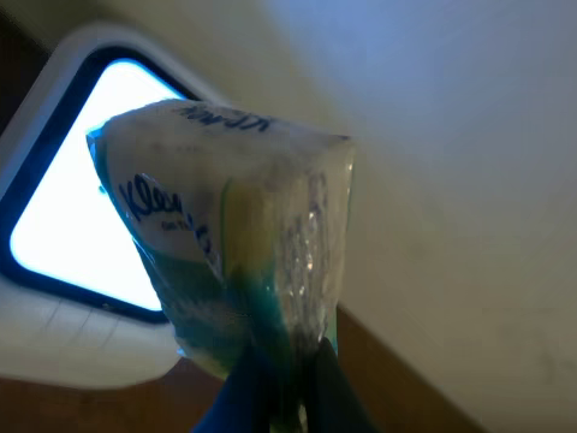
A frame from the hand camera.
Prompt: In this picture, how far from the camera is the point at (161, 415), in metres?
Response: around 0.206 m

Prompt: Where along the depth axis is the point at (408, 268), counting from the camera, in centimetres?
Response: around 28.5 cm

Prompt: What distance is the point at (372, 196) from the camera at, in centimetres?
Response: around 23.4 cm

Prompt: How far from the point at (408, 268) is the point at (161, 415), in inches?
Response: around 7.3 in

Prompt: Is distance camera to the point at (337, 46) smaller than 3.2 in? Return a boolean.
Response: false

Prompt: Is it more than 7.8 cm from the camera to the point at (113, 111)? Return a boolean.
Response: true

